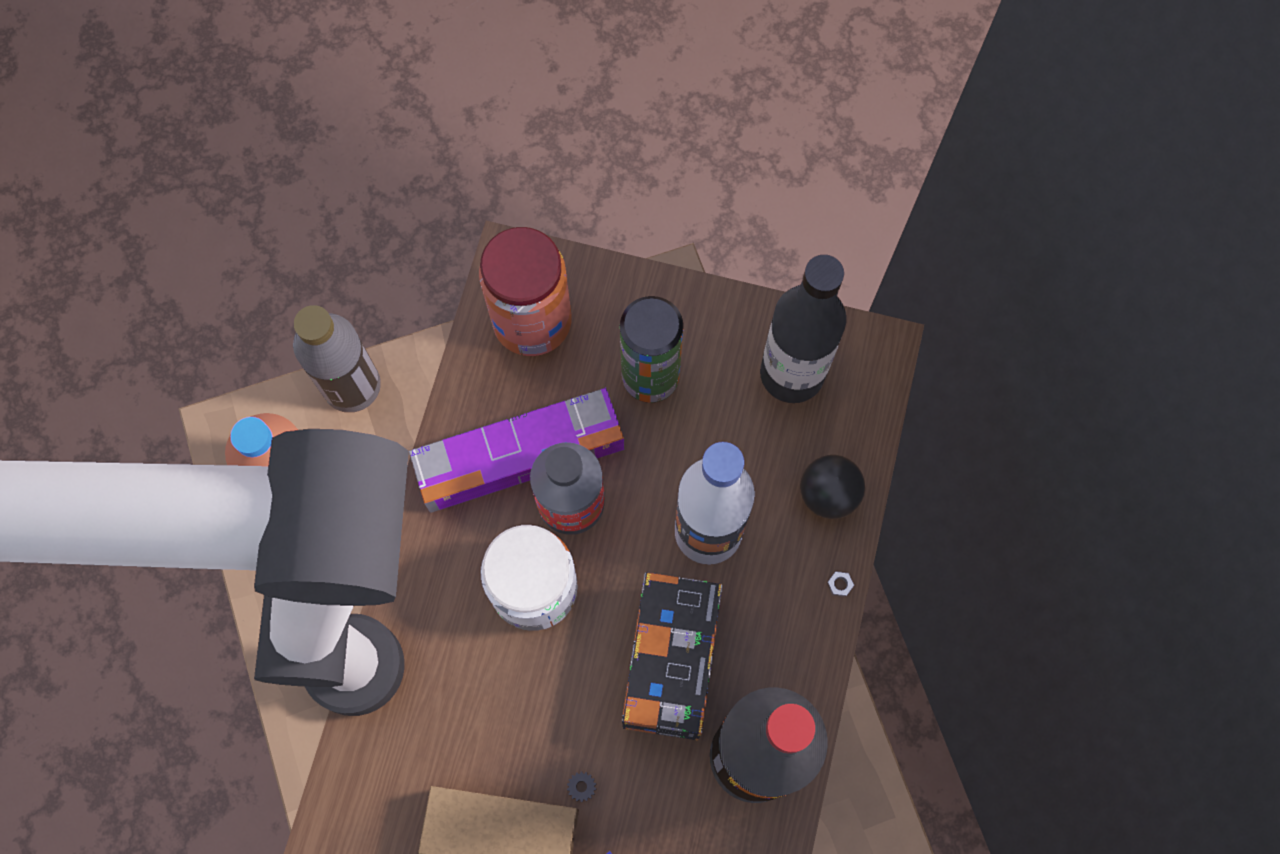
Q: Based on this photo, what's the distance between the box at (672, 656) and the can at (651, 348)? Answer in mm.
A: About 252 mm apart.
Q: Is it the point at (370, 110) or the can at (651, 348) that's closer to the camera?
A: The can at (651, 348), by the look of it.
Q: Of the point at (1141, 50) and the box at (672, 656), which one is farther from the camera?
A: The box at (672, 656) sits farther back.
Q: Judging by depth only, is the point at (859, 299) nearer to the viewer than the point at (665, 351)?
A: no
Q: Could you estimate how far the point at (666, 626) is from the camera? Answer in mm.
A: Somewhere near 1121 mm.
